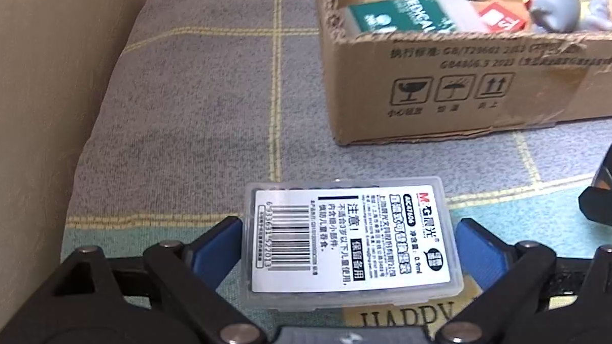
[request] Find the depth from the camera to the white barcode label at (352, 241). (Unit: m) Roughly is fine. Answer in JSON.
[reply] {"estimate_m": 0.14}
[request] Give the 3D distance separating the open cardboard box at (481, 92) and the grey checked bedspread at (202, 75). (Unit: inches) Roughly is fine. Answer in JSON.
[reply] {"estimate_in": 7}
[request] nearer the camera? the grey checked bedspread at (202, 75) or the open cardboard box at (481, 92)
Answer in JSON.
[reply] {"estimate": "open cardboard box"}
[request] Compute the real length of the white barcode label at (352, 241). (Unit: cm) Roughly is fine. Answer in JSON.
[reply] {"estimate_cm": 7}
